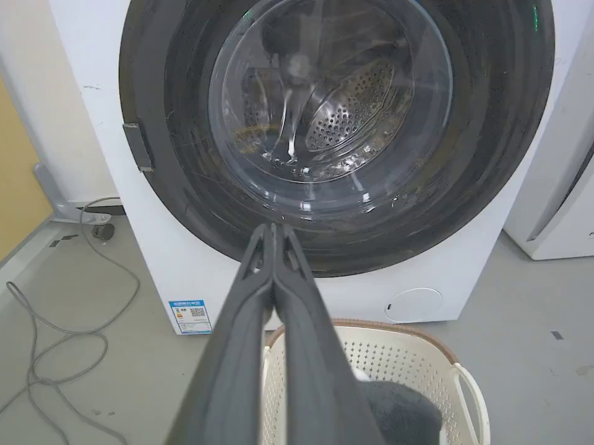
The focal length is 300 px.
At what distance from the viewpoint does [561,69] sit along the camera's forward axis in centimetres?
36.6

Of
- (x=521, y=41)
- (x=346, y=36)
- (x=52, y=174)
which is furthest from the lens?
(x=52, y=174)

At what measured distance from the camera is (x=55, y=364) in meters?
0.625

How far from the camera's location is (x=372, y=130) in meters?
0.449

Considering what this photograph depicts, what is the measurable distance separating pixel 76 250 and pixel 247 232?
81.2 centimetres

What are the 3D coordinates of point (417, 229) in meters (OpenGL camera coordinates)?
(0.175, -0.011, -0.453)

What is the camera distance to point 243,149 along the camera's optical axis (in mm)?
431

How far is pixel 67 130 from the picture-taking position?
87.6cm

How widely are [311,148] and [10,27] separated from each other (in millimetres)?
903

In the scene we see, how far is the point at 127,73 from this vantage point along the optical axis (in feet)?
1.019

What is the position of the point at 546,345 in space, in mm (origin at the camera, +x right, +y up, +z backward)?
(524, -259, -647)

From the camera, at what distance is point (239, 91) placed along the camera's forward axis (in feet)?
1.265

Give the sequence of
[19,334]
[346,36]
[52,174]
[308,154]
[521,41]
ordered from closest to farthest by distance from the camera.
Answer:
[521,41], [346,36], [308,154], [19,334], [52,174]

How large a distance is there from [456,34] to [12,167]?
1.100 m

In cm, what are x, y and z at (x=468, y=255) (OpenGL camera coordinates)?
(30.1, -5.9, -54.8)

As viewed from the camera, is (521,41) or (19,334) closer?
(521,41)

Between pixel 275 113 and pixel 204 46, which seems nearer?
pixel 204 46

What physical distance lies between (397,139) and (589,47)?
518mm

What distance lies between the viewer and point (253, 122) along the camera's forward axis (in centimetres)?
41.7

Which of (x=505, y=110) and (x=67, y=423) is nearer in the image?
(x=505, y=110)

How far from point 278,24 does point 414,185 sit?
0.275m

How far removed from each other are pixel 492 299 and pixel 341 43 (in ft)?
2.281

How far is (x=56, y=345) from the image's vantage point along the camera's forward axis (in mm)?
661
